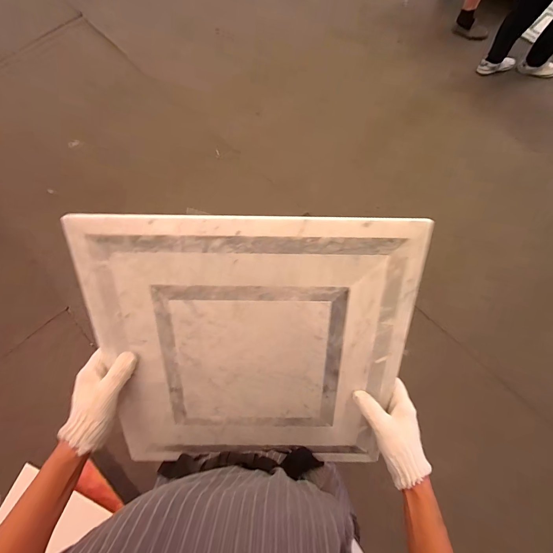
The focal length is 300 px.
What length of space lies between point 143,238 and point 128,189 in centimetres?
206.8

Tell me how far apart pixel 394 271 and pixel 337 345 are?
0.120 meters

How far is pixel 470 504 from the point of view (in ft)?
4.647

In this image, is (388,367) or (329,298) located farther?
(388,367)

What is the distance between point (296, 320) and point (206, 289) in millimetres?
118

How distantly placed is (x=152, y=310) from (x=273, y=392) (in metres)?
0.201

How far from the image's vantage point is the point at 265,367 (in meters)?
0.404

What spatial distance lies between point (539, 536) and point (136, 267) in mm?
1882

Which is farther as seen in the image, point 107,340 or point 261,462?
point 261,462

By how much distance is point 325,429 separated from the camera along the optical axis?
0.456 metres

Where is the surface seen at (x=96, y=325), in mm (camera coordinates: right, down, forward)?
(-229, 62, 377)

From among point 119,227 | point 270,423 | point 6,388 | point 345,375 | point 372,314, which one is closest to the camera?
point 119,227

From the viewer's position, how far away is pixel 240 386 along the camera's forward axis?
1.377 ft

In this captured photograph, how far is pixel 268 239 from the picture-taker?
0.331 m

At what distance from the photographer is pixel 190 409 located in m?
0.439

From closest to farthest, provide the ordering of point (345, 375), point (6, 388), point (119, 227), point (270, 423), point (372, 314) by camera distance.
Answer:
point (119, 227), point (372, 314), point (345, 375), point (270, 423), point (6, 388)

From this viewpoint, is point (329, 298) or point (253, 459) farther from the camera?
point (253, 459)

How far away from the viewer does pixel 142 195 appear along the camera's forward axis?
218.6 cm

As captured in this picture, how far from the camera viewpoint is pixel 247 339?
0.388 metres

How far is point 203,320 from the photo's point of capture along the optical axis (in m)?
0.374

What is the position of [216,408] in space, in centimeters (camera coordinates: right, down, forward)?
(-8.9, 19.7, 44.1)

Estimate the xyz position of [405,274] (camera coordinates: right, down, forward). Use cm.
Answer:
(15.2, -0.3, 35.0)

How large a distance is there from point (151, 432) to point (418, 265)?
0.458m
